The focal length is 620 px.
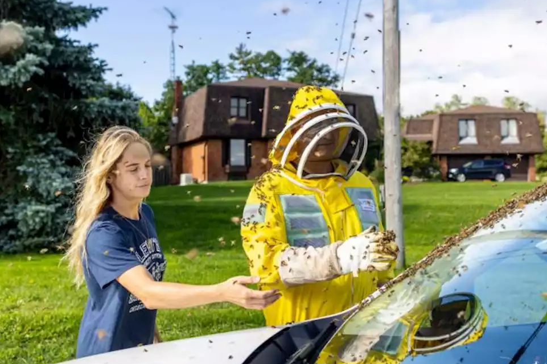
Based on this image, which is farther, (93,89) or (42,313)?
(93,89)

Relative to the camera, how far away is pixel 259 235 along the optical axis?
2532 mm

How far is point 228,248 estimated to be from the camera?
11851 mm

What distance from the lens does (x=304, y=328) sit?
6.70 ft

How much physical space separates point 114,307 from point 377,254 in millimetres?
1034

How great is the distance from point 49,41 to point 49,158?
91.2 inches

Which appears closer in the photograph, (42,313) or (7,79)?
(42,313)

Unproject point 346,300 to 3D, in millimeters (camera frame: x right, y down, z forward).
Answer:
(313, 507, 2630)

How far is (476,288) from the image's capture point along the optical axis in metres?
1.68

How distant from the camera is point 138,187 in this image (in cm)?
258

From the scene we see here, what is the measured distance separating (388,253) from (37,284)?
7374 mm

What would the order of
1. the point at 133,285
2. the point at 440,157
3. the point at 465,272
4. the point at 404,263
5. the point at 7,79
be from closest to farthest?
the point at 465,272
the point at 133,285
the point at 404,263
the point at 7,79
the point at 440,157

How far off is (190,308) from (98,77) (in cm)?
736

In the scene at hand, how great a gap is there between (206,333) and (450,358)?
458 centimetres

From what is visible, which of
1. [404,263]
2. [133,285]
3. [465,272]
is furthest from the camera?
[404,263]

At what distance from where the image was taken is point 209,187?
28420 mm

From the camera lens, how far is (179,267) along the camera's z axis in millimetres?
9466

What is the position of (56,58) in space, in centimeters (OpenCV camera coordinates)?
(-416, -237, 1209)

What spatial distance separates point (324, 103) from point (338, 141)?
20cm

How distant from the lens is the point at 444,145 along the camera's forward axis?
144 feet

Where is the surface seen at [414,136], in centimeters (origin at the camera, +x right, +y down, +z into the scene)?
(1100, -357, 4750)

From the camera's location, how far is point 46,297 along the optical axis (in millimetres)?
7636

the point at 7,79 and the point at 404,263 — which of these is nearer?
the point at 404,263
